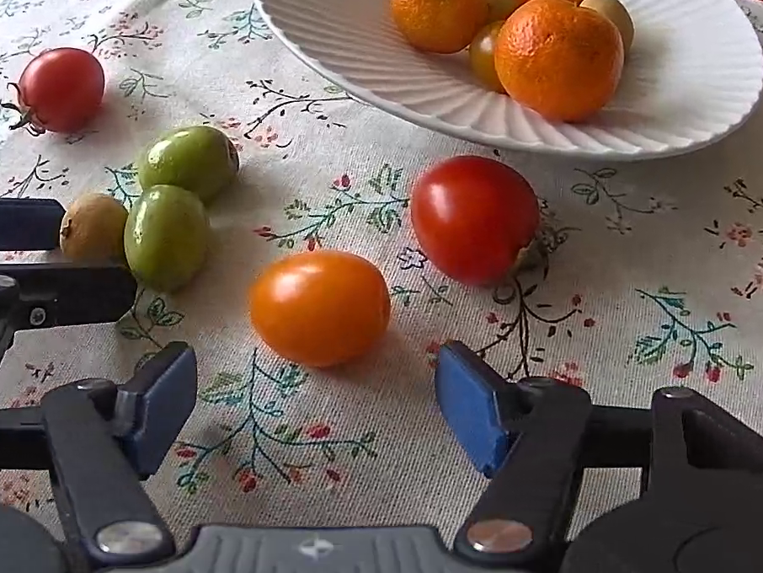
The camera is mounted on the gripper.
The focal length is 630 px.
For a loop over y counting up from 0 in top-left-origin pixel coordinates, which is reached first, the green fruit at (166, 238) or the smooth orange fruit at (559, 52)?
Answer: the smooth orange fruit
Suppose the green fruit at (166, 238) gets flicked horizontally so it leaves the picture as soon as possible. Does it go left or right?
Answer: left
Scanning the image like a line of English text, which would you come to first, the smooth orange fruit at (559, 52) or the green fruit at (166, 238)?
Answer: the green fruit
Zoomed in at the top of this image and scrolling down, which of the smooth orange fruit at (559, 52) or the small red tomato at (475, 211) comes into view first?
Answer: the smooth orange fruit
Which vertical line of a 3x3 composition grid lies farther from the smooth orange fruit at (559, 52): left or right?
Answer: left
